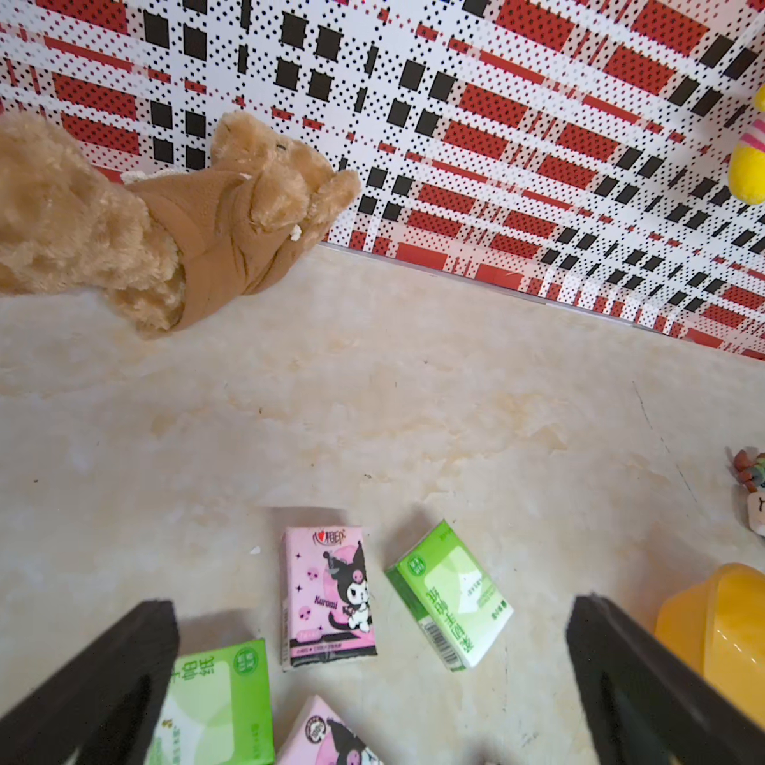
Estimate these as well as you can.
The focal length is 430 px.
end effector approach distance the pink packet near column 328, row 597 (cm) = 11
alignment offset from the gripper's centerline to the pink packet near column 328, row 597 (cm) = 2 left; 14 down
